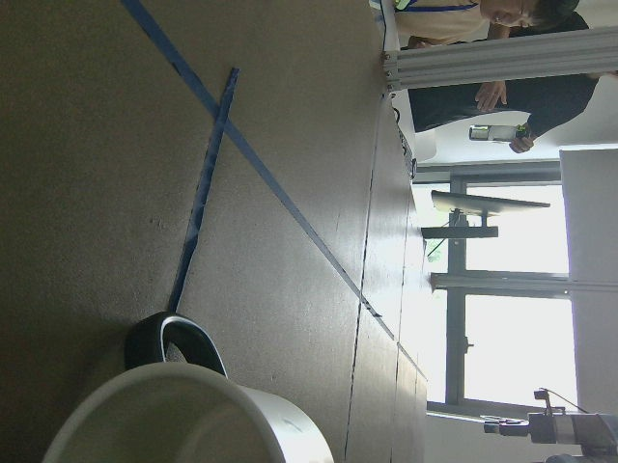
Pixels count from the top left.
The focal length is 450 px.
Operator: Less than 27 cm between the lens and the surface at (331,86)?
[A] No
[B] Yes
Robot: A
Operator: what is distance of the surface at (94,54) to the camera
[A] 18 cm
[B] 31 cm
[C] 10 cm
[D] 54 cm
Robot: A
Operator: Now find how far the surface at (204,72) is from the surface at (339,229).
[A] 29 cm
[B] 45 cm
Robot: A
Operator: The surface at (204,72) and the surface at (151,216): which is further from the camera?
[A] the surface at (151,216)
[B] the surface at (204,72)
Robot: B
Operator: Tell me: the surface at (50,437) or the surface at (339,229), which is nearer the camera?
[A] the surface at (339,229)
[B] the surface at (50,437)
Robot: B
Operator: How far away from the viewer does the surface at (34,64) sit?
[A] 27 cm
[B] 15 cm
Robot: B
